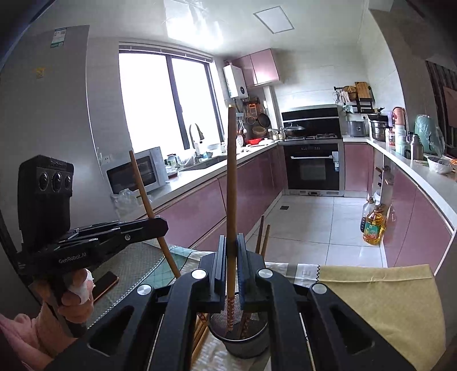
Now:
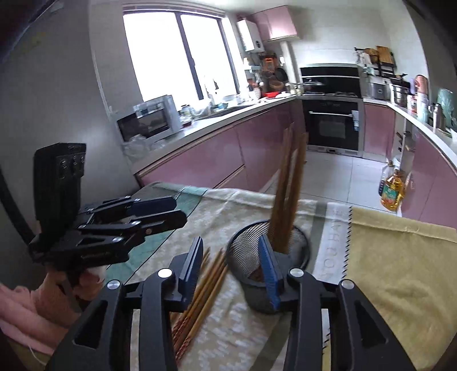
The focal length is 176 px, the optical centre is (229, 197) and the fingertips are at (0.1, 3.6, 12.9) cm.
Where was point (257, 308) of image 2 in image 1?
[235, 355]
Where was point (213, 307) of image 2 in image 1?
[201, 353]
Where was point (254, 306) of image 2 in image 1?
[233, 353]
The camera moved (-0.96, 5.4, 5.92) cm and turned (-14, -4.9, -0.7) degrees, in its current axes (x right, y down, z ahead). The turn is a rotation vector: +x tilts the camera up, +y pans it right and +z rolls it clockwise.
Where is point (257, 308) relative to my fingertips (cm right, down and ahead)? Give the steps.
Same point in image 1: (235, 355)
Lens distortion: too large to triangulate
Depth ≈ 19.4 cm
Right of the camera ≈ 3.6 cm
Down from the camera ≈ 14.6 cm
Offset = (right, down, depth) − fingertips = (3.6, 14.6, 19.4) − (0.1, 3.6, 12.9) = (3.5, 11.0, 6.5) cm
If I closed now, would that point be between the fingertips? no
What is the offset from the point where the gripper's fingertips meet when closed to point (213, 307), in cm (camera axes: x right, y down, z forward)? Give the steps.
Same point in image 1: (201, 353)
Lens distortion: too large to triangulate
Depth ≈ 21.6 cm
Right of the camera ≈ -2.3 cm
Down from the camera ≈ 15.9 cm
Offset = (right, down, depth) − fingertips = (-2.3, 15.9, 21.6) − (0.1, 3.6, 12.9) = (-2.4, 12.3, 8.7) cm
If I closed now, would that point be between the fingertips? no
